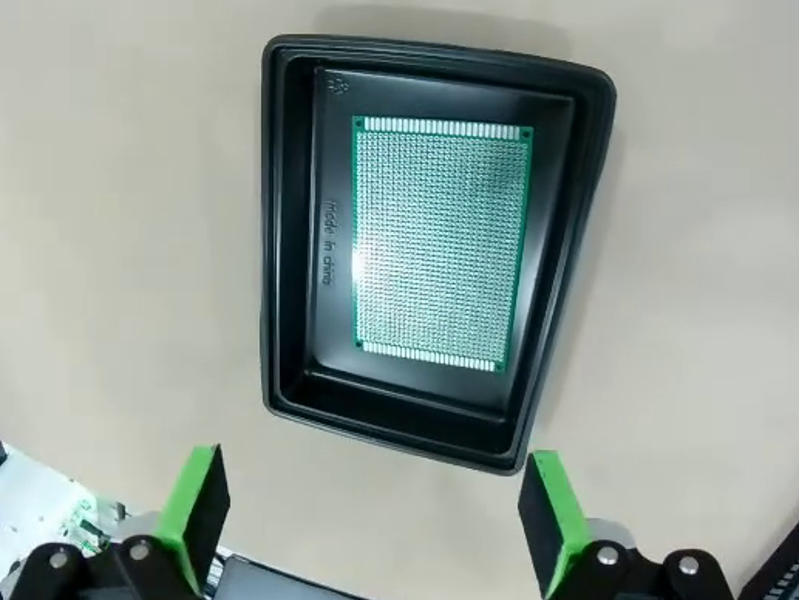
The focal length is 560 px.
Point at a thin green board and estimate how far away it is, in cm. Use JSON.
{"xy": [439, 184], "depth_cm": 24.0}
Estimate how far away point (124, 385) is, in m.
0.363
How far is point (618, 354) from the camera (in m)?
0.250
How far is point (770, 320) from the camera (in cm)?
21.8
